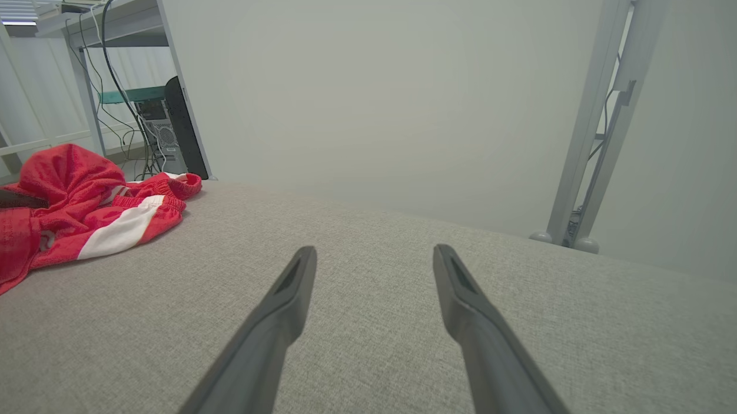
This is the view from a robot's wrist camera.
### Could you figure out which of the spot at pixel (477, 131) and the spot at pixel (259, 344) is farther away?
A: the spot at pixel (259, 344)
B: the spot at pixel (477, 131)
B: the spot at pixel (477, 131)

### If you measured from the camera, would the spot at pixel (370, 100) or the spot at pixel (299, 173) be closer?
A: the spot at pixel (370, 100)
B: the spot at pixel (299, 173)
A: the spot at pixel (370, 100)

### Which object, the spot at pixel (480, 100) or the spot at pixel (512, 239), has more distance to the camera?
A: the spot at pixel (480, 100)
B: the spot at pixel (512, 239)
A: the spot at pixel (480, 100)

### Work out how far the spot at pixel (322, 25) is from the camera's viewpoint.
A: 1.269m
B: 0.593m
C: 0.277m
B: 0.593m

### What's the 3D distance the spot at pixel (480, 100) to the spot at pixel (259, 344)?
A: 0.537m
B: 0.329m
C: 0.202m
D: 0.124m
A: 0.537m

